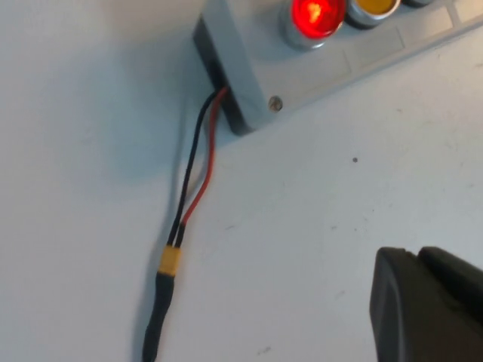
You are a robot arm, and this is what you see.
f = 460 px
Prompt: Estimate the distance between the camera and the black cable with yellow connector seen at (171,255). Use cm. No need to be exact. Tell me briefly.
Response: Estimated at 27 centimetres.

